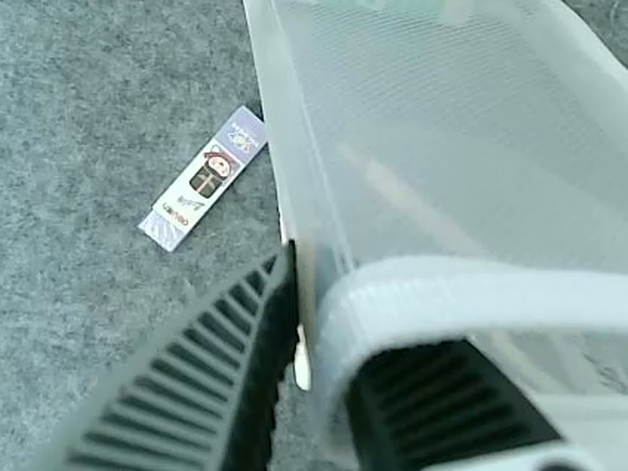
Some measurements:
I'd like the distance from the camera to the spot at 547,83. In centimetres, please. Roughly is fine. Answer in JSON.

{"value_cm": 25}

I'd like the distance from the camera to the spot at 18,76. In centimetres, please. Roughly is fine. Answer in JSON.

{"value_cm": 25}

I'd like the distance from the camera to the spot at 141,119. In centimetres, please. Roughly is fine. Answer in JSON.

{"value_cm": 25}

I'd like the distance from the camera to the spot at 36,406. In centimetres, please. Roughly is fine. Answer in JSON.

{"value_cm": 26}

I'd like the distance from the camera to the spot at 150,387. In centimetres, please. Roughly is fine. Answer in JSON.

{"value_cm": 10}

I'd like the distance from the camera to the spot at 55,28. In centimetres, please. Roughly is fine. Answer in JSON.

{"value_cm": 25}

